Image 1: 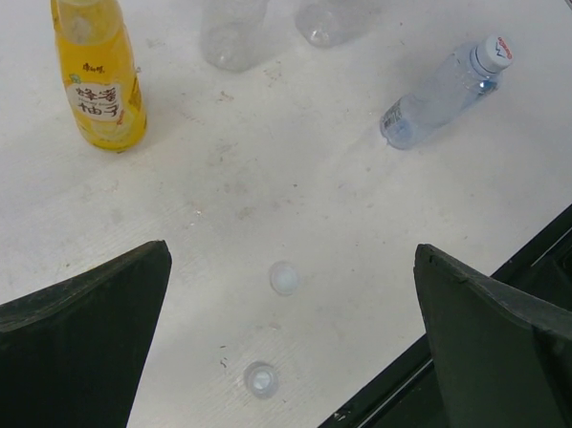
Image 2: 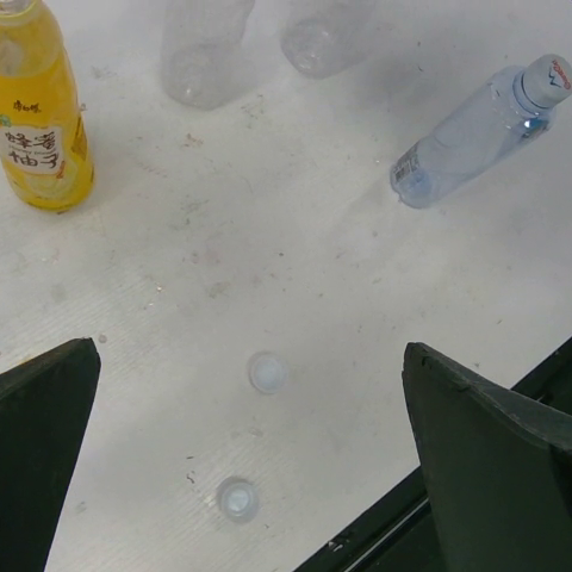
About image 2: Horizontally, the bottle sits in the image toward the right.
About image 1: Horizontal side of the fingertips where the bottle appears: left
